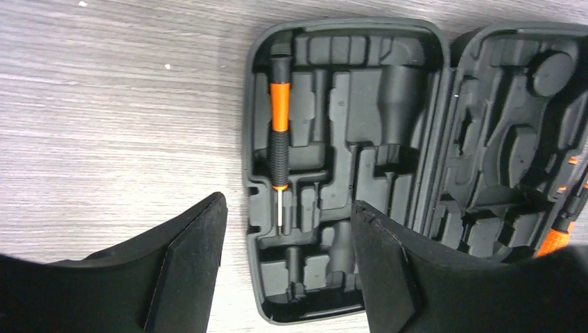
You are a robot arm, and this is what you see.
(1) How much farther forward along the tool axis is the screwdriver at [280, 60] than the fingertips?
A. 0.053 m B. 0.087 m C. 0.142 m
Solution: B. 0.087 m
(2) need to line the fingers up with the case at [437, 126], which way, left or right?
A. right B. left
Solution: A. right
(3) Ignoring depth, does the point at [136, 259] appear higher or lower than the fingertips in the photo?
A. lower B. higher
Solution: A. lower
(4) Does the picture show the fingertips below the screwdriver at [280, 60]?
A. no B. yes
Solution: B. yes
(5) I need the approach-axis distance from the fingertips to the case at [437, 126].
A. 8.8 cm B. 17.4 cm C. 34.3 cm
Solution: A. 8.8 cm
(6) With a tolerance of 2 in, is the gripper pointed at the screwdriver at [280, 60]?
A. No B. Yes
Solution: B. Yes
